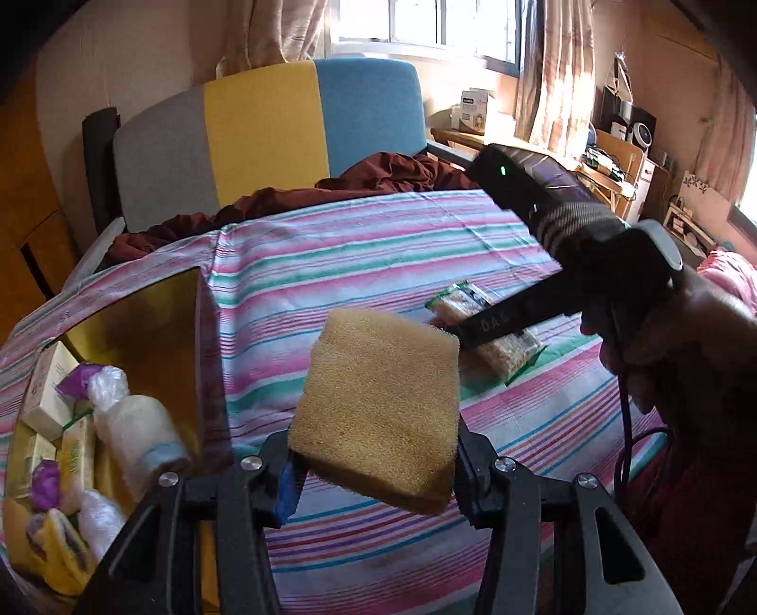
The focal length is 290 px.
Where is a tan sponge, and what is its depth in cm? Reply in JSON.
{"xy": [379, 412], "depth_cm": 9.1}
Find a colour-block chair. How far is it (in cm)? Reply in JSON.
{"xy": [265, 137], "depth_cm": 71.5}
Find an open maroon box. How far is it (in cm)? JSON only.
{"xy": [208, 369], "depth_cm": 17.3}
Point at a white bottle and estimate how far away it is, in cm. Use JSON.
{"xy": [137, 431], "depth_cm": 13.0}
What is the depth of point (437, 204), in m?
0.447
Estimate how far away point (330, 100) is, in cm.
70.9
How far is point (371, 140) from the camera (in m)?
0.827
